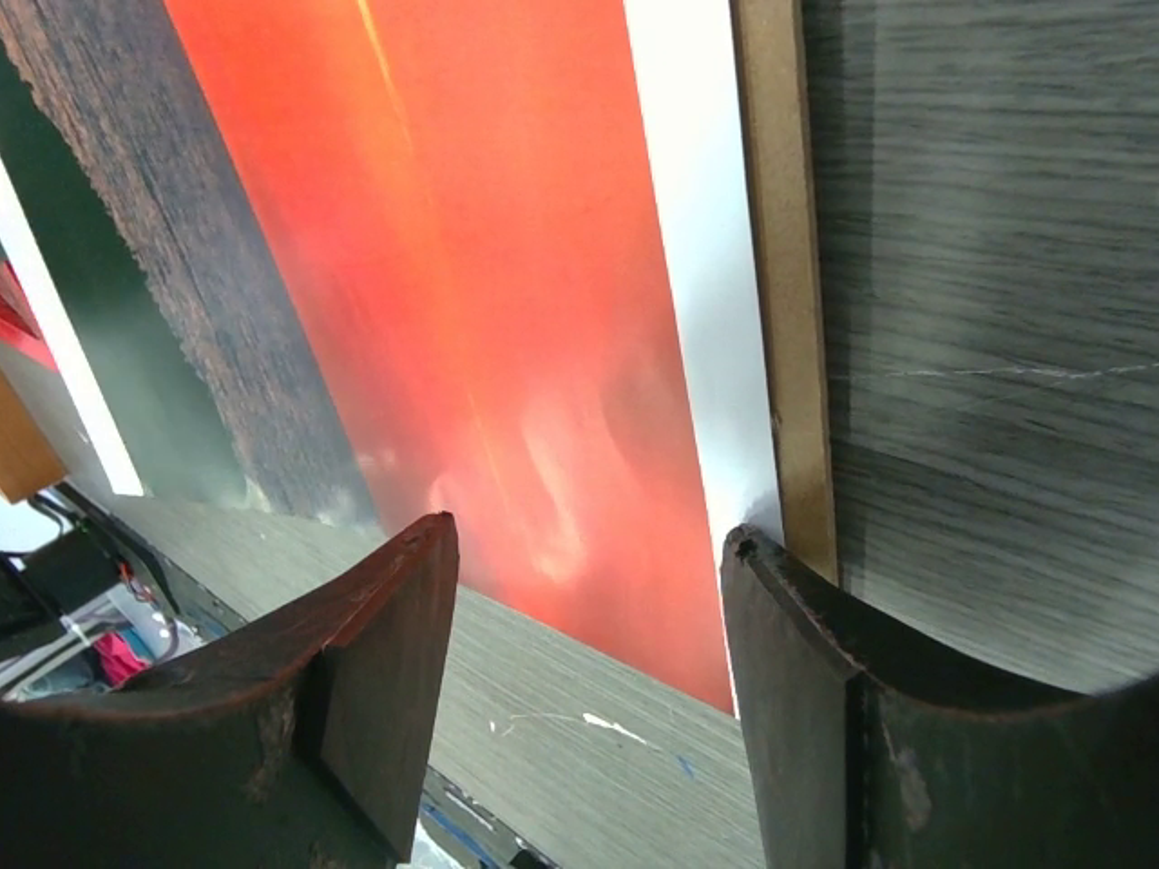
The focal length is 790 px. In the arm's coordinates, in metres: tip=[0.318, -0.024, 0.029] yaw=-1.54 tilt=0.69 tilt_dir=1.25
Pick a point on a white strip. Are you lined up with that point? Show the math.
White strip: at (689, 46)
Spot straight below the gripper: (640, 491)
Offset right in the picture: about 0.008 m
Offset up in the picture: about 0.085 m
Picture right, in the arm's axes = (cos(yaw), sin(yaw)) = (cos(-1.54), sin(-1.54)) = (0.031, -1.000)
Picture up, in the arm's axes = (-sin(yaw), cos(yaw)) = (1.000, 0.031)
Move = offset right * picture right + offset up * picture up = 0.008 * (0.031, -1.000) + 0.085 * (1.000, 0.031) = (0.085, -0.005) m
Goal = tip + move = (0.318, -0.024) + (0.085, -0.005) = (0.403, -0.029) m
Length of the move = sqrt(0.085^2 + (-0.005)^2) = 0.085 m
Lined up (within 0.02 m)? 0.085 >= 0.02, so no
